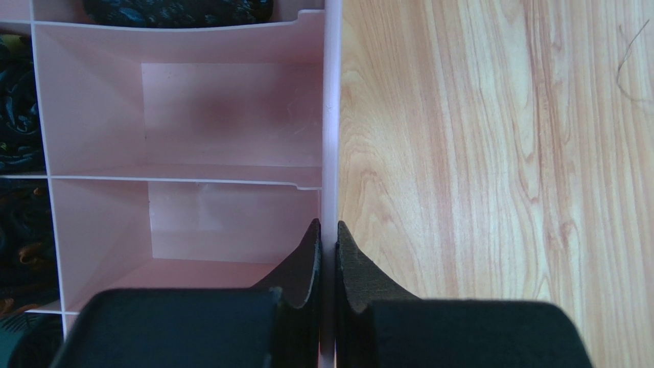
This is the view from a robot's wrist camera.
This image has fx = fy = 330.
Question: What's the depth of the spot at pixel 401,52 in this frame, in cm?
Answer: 18.3

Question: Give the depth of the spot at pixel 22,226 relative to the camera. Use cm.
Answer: 15.3

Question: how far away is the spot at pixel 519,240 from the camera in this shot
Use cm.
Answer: 19.4

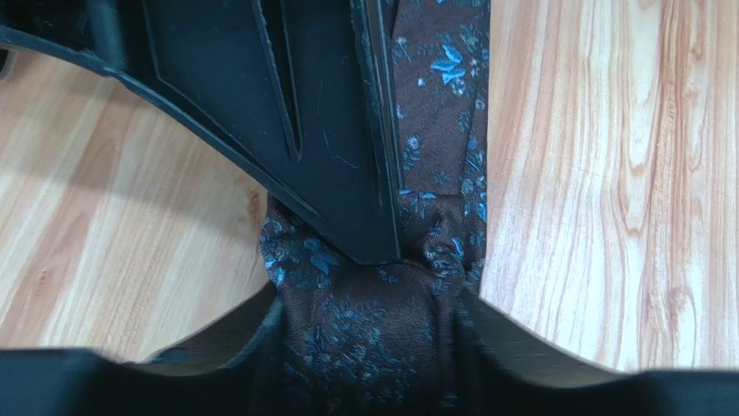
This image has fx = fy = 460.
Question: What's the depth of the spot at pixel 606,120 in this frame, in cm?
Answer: 17.5

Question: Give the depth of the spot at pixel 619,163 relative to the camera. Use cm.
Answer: 17.0

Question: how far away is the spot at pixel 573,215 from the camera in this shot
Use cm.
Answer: 16.3

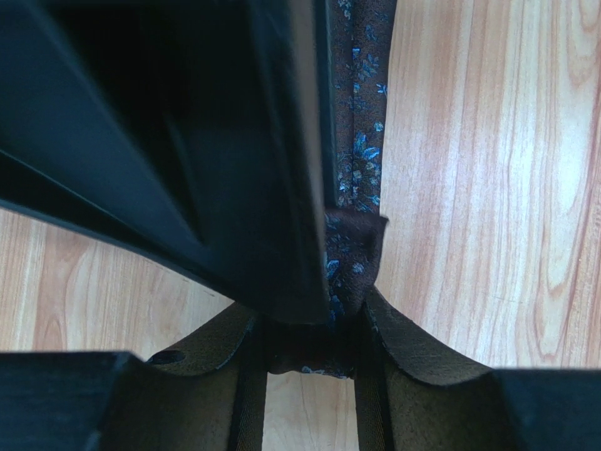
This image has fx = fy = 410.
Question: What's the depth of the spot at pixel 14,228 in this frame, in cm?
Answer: 16.9

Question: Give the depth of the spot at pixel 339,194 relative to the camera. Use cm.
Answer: 13.5

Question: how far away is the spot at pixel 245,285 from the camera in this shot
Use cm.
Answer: 8.6

